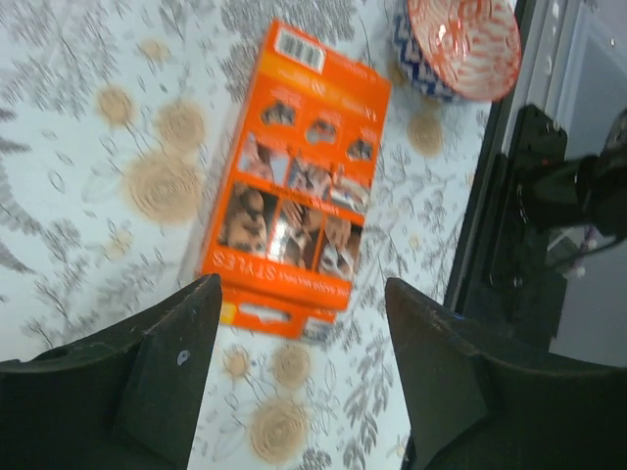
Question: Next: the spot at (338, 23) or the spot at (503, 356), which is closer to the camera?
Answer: The spot at (503, 356)

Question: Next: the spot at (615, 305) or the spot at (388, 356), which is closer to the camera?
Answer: The spot at (388, 356)

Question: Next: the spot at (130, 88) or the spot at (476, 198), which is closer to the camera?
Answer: The spot at (130, 88)

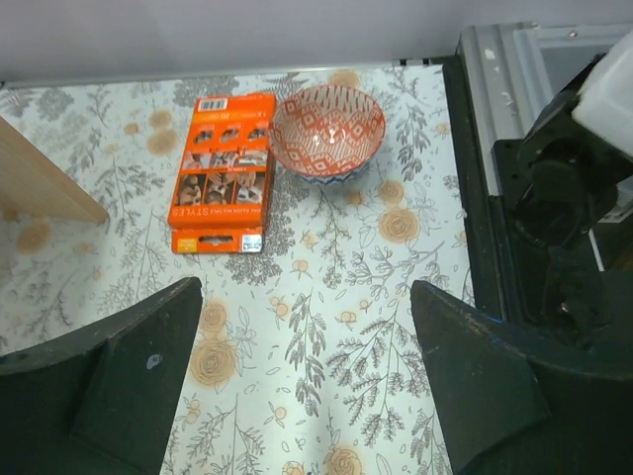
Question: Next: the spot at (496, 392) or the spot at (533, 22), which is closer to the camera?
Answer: The spot at (496, 392)

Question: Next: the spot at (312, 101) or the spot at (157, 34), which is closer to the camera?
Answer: The spot at (312, 101)

